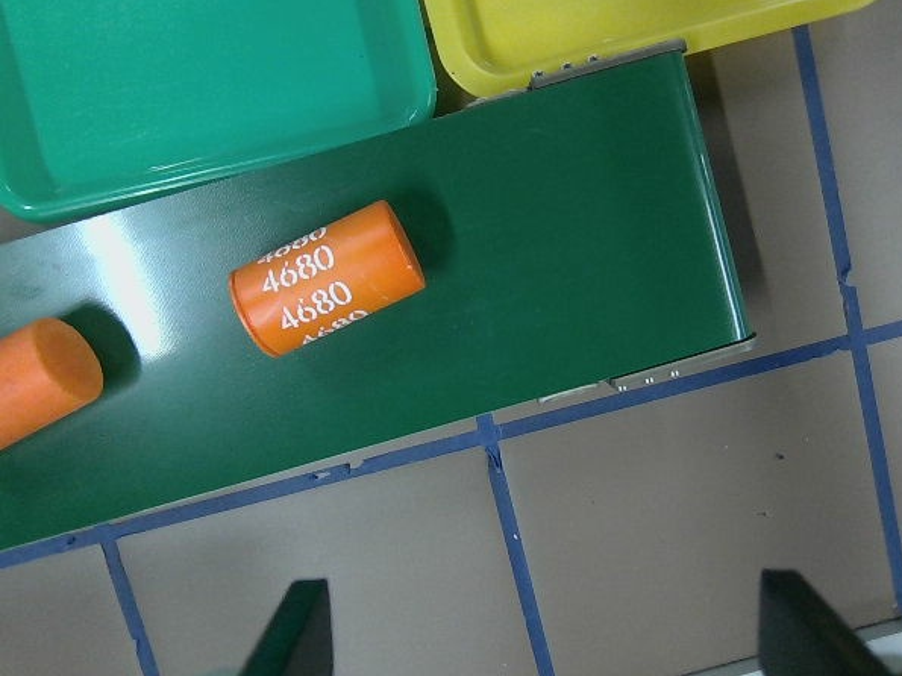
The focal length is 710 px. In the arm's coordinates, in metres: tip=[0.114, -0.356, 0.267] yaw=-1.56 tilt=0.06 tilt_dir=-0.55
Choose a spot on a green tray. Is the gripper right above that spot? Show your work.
Green tray: pixel (557, 208)
Where the gripper would land: (494, 404)
Error right in the image ≈ 0.031 m
Error up in the image ≈ 0.110 m
Image right, in the arm's axes = (cos(yaw), sin(yaw)) = (cos(-1.56), sin(-1.56)) = (0.011, -1.000)
Image up, in the arm's axes = (-sin(yaw), cos(yaw)) = (1.000, 0.011)
Move = error right × image right + error up × image up = 0.031 × (0.011, -1.000) + 0.110 × (1.000, 0.011) = (0.110, -0.030) m
Goal = tip + move = (0.114, -0.356) + (0.110, -0.030) = (0.224, -0.386) m
Distance to move = √(0.110² + (-0.030)²) = 0.114 m
Lined up (within 0.02 m)? 0.114 ≥ 0.02, so no
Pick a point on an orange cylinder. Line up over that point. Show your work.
Orange cylinder: pixel (349, 269)
Where the gripper would land: (494, 404)
Error right in the image ≈ -0.068 m
Error up in the image ≈ 0.081 m
Image right, in the arm's axes = (cos(yaw), sin(yaw)) = (cos(-1.56), sin(-1.56)) = (0.011, -1.000)
Image up, in the arm's axes = (-sin(yaw), cos(yaw)) = (1.000, 0.011)
Move = error right × image right + error up × image up = -0.068 × (0.011, -1.000) + 0.081 × (1.000, 0.011) = (0.080, 0.069) m
Goal = tip + move = (0.114, -0.356) + (0.080, 0.069) = (0.194, -0.287) m
Distance to move = √(0.080² + 0.069²) = 0.106 m
Lined up to begin with (within 0.02 m)? 0.106 ≥ 0.02, so no
